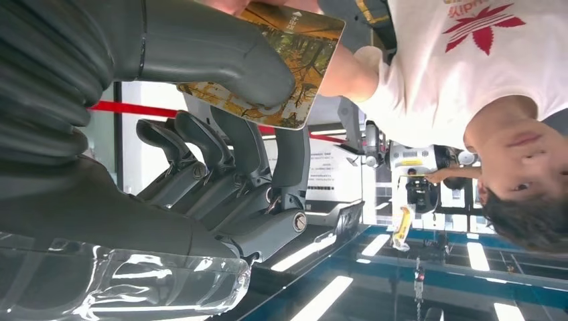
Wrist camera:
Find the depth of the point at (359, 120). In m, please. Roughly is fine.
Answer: Roughly 3.8 m
